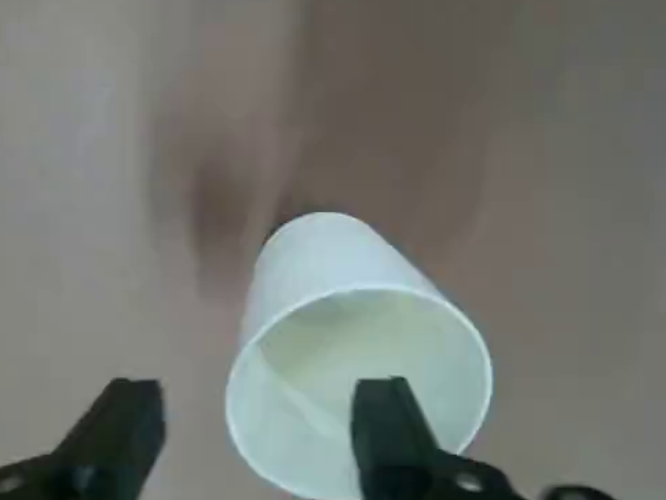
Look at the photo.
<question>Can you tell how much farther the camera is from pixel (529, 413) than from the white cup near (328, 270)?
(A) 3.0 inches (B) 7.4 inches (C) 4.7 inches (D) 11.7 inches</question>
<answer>(C) 4.7 inches</answer>
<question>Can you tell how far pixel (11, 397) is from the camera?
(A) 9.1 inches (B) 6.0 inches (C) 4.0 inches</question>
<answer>(A) 9.1 inches</answer>
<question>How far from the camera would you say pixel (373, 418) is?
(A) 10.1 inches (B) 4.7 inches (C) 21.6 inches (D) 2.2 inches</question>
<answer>(B) 4.7 inches</answer>
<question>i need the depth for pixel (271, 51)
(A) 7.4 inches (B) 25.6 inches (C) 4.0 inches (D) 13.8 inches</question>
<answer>(A) 7.4 inches</answer>
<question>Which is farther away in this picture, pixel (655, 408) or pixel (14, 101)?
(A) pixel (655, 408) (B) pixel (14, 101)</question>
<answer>(A) pixel (655, 408)</answer>
